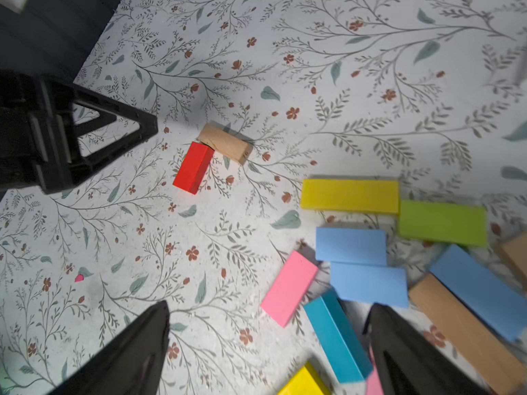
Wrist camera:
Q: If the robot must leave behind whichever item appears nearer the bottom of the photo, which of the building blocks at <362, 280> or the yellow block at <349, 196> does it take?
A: the yellow block
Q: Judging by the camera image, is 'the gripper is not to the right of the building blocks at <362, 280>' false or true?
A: true
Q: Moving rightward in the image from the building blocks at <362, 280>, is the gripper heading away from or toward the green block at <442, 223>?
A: toward
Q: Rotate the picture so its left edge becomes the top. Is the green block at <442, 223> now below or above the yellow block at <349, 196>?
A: below
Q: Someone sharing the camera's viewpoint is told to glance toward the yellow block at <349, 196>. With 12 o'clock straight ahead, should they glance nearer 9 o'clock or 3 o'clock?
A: 3 o'clock
